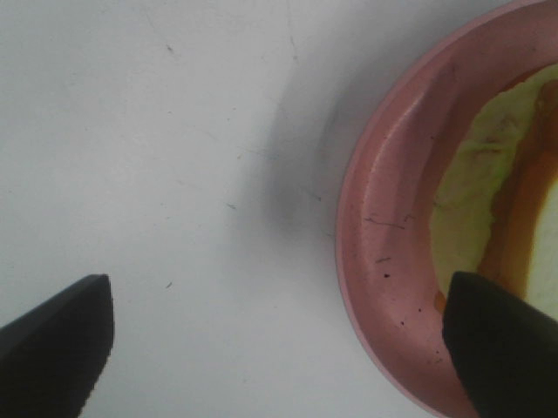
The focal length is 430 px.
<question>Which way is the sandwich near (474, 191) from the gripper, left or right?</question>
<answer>Right.</answer>
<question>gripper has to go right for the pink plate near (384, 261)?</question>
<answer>Yes.</answer>
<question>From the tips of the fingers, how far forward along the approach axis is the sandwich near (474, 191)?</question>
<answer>About 8.4 cm.</answer>
